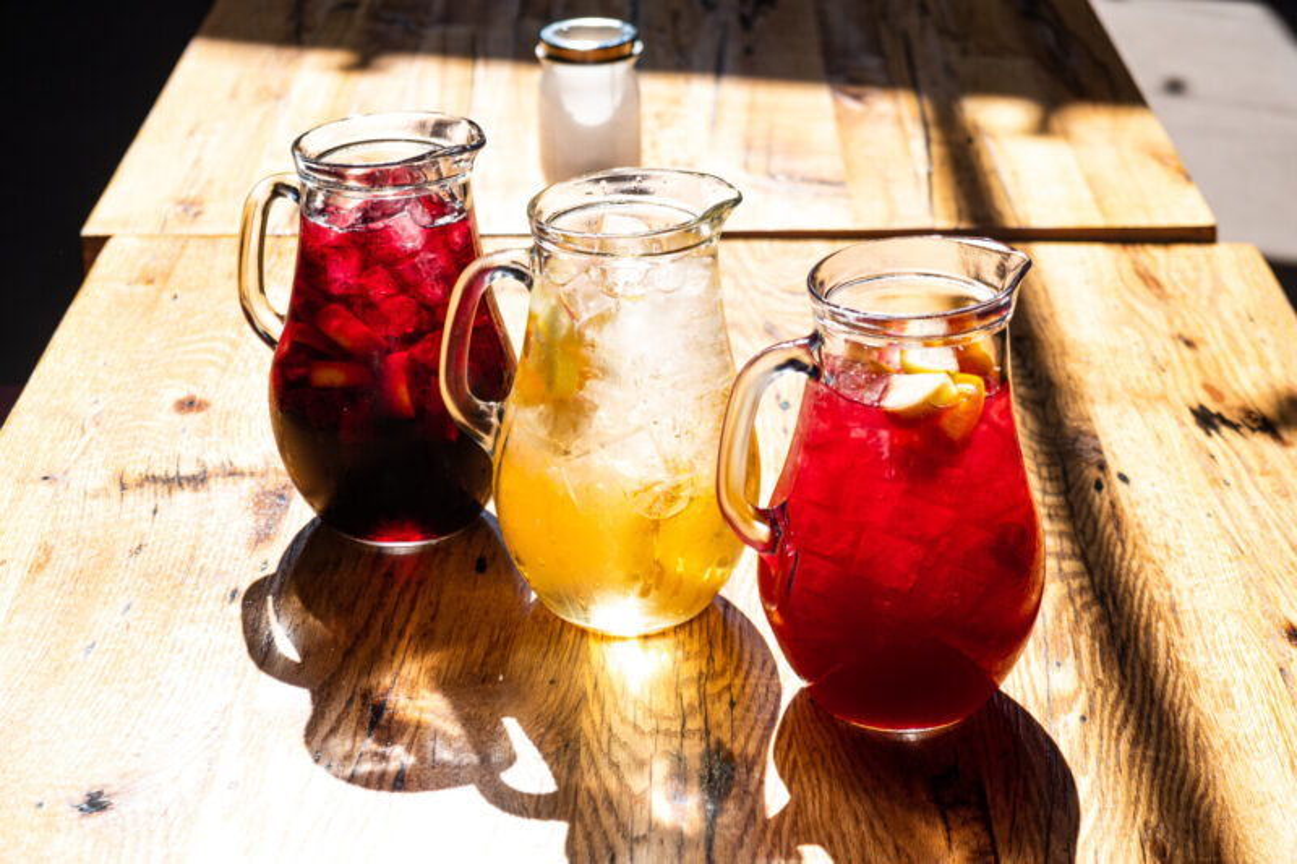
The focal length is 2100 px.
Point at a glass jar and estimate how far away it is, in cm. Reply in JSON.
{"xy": [587, 96], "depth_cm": 150.1}
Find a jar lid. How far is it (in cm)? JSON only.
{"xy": [589, 41], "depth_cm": 150.6}
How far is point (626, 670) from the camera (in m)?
1.013
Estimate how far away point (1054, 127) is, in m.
1.686
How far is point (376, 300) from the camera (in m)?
1.043
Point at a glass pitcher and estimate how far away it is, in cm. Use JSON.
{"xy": [898, 485], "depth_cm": 90.2}
